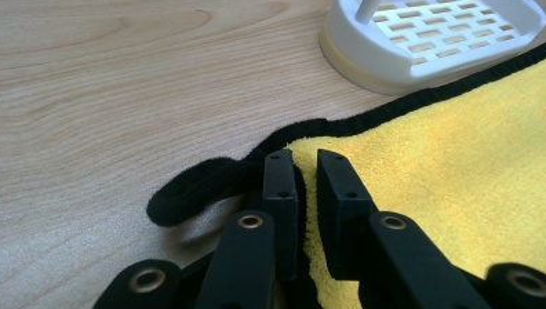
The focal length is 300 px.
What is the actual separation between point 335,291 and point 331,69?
0.116 m

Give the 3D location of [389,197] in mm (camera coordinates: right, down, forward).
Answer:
(40, 15, 102)

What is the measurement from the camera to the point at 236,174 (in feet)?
0.301

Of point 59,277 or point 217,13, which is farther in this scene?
point 217,13

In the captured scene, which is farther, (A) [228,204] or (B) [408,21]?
(B) [408,21]

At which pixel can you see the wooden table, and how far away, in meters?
(122, 76), 0.129 meters

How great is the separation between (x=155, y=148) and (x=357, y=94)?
102mm

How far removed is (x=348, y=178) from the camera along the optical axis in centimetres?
8.3

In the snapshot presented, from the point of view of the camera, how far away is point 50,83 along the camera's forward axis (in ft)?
0.391

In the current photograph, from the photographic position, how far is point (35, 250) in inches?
3.48

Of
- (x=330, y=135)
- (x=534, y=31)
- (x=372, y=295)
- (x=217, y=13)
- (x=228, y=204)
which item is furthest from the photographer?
(x=534, y=31)

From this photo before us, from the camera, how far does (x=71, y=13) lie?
142mm

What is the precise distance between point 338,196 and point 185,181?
0.151 ft

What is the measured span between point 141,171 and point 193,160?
0.019 meters

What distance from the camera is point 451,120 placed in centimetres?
15.0

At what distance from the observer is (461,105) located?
0.530 feet

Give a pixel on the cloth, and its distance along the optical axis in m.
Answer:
[466, 159], 0.130 m

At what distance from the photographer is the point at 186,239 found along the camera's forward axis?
0.090m

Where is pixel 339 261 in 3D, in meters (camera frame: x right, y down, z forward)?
(0.017, 0.028, 0.077)
